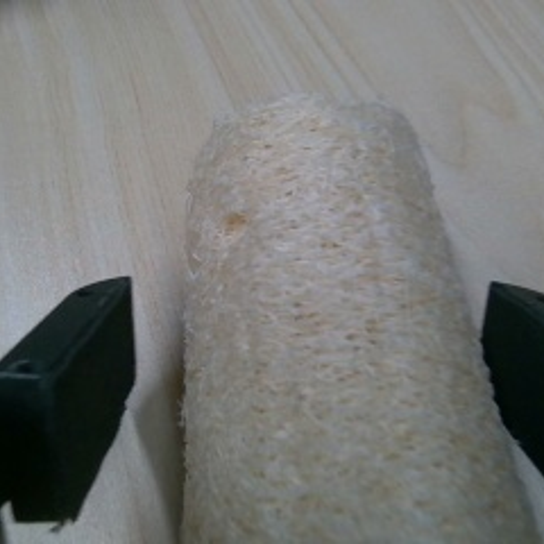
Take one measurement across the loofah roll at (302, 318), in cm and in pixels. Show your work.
Physical size ≈ 4.4 cm
Edge pixels: (186, 318), (469, 320)
Apparent size = √((469 - 186)² + (320 - 318)²) = 283 px
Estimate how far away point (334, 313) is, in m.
0.065
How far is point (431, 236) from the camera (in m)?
0.076
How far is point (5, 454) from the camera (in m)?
0.062
